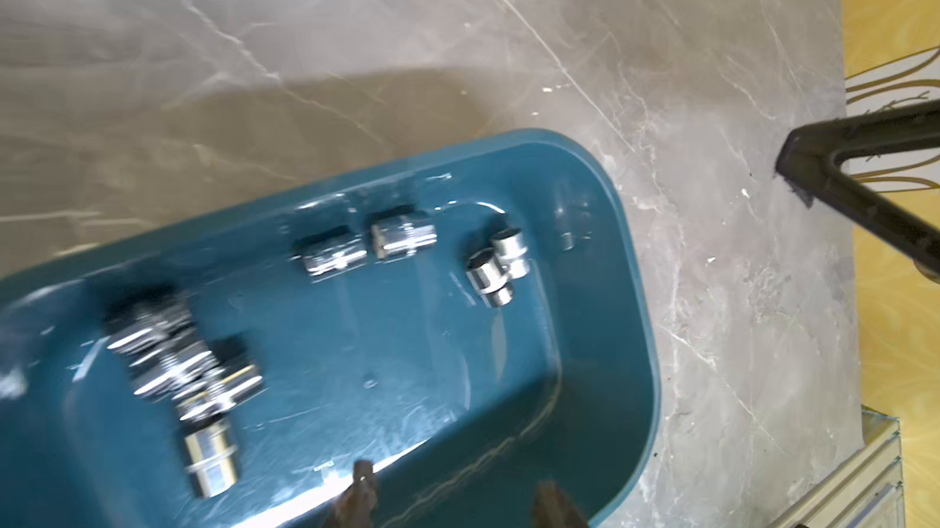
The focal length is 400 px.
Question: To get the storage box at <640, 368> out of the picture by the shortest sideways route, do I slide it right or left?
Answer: right

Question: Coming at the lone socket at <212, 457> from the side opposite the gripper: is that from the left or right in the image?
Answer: left

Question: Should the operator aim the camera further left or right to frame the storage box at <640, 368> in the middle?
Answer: right

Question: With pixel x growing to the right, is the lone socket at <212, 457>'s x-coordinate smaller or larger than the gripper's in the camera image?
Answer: smaller

